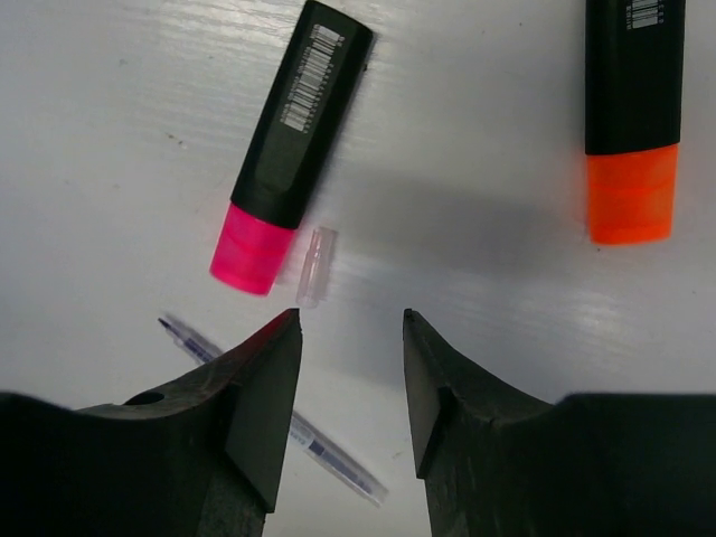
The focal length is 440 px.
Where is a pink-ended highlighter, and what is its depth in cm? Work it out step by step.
Location: (321, 67)
Edge pixels: (254, 136), (323, 164)
Span in pixels = √((323 - 254)² + (164 - 136)²) = 74 px
Real span ≈ 2.5 cm
Distance = focal length × real span / span in pixels = 440 × 2.5 / 74 = 14.9 cm
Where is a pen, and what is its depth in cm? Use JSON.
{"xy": [304, 435], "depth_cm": 21.4}
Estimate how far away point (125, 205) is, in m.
0.181
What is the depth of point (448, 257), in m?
0.173
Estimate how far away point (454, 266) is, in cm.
17.5
